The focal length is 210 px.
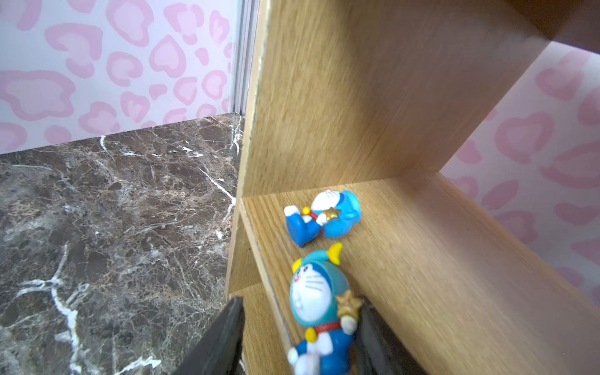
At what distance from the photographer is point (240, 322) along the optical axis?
8.8 cm

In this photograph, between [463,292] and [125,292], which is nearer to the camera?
[463,292]

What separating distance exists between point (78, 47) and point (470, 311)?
0.581 meters

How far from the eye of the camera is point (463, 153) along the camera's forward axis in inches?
13.67

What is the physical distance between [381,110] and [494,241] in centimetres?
16.7

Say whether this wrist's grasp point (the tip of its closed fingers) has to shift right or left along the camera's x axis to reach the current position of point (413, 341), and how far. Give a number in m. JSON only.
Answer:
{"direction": "right", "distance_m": 0.061}

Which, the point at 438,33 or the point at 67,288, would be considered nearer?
the point at 438,33

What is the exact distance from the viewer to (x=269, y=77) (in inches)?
3.98

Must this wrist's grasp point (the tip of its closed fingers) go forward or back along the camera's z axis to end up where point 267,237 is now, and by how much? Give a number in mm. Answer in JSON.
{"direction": "forward", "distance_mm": 36}

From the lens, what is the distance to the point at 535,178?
305mm

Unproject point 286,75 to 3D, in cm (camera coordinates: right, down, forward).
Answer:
(-0.6, -5.3, 10.5)

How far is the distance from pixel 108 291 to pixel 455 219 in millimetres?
372

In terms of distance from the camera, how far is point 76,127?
389 millimetres

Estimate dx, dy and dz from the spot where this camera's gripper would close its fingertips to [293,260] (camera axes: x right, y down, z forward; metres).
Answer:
(-0.003, -0.011, 0.029)

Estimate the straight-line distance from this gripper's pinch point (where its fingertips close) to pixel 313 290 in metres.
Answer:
0.015

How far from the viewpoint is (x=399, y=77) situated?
5.47 inches

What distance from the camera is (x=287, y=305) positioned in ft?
0.342

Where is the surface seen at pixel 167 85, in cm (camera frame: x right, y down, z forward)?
(-28.8, -21.2, 46.2)

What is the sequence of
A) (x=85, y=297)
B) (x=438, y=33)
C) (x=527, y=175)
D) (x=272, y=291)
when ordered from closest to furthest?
(x=272, y=291)
(x=438, y=33)
(x=85, y=297)
(x=527, y=175)

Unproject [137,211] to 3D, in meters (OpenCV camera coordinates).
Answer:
(-0.234, 0.031, 0.305)

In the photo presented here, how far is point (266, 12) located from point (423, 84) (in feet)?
0.412

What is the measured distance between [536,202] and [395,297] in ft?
1.157

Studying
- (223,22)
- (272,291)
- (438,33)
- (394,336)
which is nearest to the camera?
(394,336)

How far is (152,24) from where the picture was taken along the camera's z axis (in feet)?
1.268

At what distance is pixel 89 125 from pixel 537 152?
0.748m

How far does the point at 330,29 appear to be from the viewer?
0.328 feet

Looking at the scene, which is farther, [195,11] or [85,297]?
[195,11]
